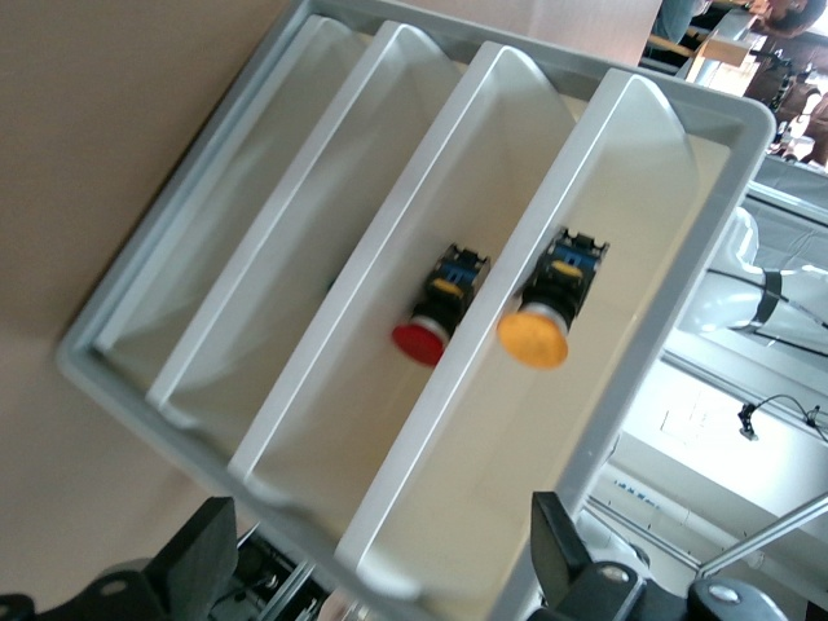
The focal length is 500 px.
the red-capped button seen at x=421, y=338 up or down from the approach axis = up
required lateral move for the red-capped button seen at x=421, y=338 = right
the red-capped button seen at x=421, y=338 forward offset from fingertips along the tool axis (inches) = 5.8
